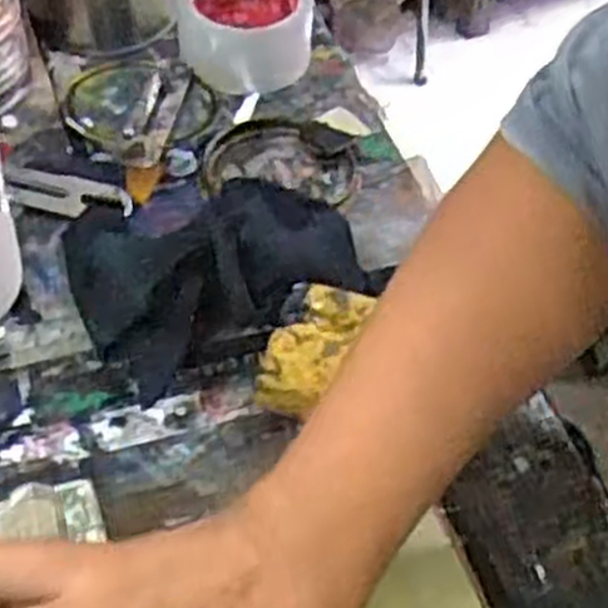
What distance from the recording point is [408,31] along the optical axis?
2.13 meters

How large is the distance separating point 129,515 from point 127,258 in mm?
148

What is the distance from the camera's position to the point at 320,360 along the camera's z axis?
0.51m

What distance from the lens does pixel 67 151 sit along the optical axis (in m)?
0.63

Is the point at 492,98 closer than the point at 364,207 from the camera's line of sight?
No

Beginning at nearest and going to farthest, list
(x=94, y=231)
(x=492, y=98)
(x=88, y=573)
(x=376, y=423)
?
1. (x=88, y=573)
2. (x=376, y=423)
3. (x=94, y=231)
4. (x=492, y=98)

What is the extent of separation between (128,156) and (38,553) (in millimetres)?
341

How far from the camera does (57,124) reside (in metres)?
0.65

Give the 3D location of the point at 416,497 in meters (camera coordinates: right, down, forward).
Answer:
(0.042, 0.071, 0.370)

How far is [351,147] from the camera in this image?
0.66m

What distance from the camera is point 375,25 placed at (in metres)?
2.12

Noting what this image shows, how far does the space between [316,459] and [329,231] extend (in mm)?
213

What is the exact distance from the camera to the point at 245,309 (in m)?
0.55

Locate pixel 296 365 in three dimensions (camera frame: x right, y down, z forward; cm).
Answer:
(-0.4, 3.1, 50.7)

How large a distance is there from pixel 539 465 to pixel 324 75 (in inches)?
13.46

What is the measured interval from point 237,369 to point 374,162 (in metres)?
0.19

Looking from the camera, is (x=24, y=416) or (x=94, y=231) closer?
(x=24, y=416)

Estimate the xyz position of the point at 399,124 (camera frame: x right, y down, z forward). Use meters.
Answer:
(0.207, -0.390, 2.153)

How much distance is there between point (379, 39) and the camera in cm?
212.0

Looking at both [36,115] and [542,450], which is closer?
[542,450]

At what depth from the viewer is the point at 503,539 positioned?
1.600ft

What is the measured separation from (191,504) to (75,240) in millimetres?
174

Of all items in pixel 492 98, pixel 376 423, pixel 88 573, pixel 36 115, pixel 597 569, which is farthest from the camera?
pixel 492 98
